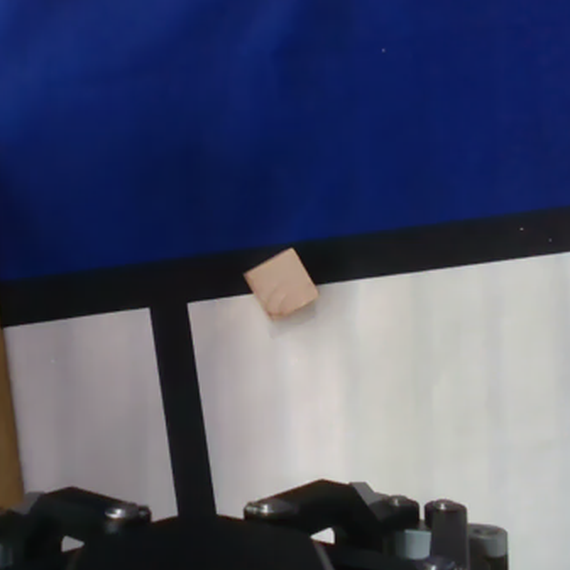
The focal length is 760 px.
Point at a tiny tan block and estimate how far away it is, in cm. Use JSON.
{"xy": [279, 281], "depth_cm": 40.3}
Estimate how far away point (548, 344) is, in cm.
42.8
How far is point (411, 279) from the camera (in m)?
0.427
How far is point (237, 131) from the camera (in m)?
0.426
